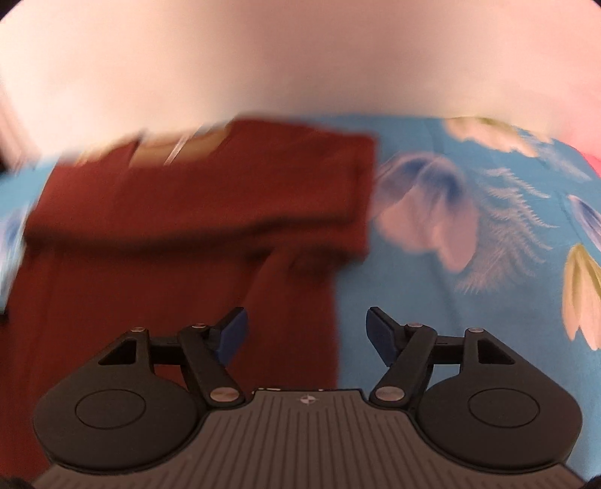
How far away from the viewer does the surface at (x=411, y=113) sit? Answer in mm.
About 341 mm

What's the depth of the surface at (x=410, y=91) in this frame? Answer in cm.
About 31.4 cm

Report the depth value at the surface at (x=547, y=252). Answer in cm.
About 20.0 cm

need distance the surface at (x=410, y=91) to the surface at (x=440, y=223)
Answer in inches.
About 8.2 in

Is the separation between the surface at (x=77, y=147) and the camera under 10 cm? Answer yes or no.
No

